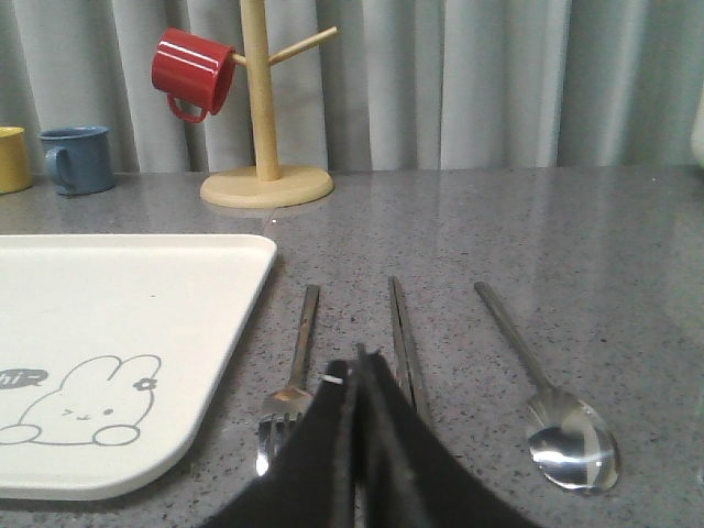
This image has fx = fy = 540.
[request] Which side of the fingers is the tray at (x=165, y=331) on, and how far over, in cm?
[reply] Left by 12 centimetres.
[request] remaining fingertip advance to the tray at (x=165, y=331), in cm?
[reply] About 19 centimetres.
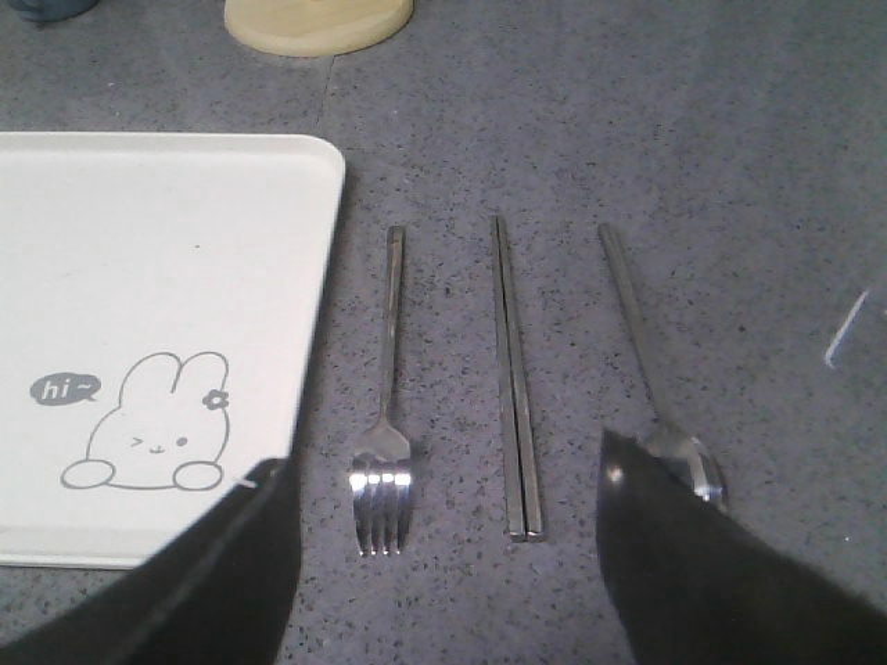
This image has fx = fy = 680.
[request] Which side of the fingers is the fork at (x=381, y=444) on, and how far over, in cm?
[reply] Left by 3 centimetres.
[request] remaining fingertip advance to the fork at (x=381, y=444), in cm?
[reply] About 15 centimetres.
